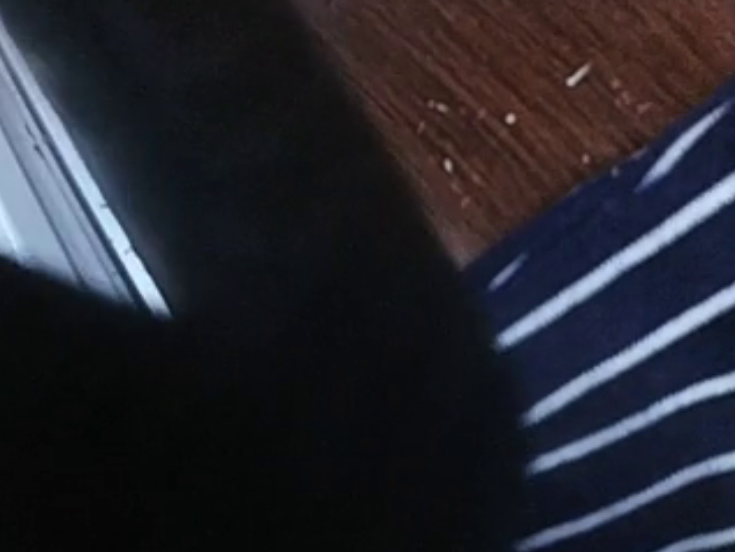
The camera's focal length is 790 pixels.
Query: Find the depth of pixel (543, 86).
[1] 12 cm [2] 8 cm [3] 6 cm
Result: 2
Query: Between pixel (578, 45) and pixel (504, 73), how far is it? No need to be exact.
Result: 1 cm.
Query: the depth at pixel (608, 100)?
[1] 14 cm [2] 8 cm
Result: 2
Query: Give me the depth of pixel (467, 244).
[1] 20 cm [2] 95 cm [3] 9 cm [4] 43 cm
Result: 3
